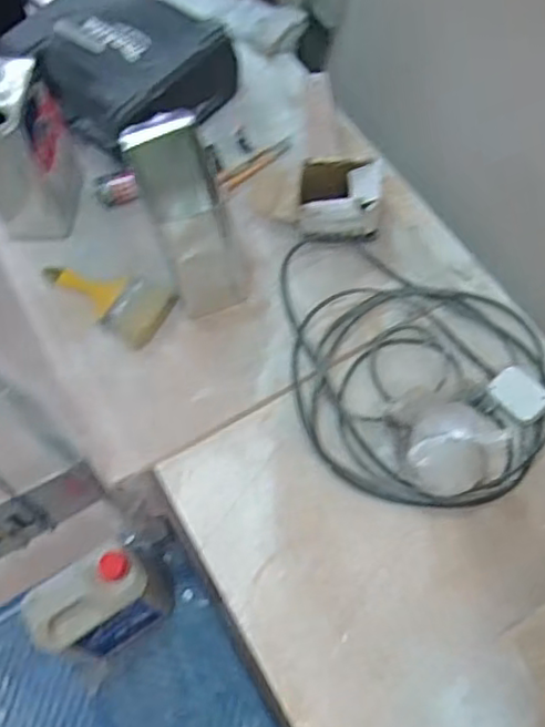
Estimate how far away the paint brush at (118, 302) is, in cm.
115.1
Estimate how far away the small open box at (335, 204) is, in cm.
116.4
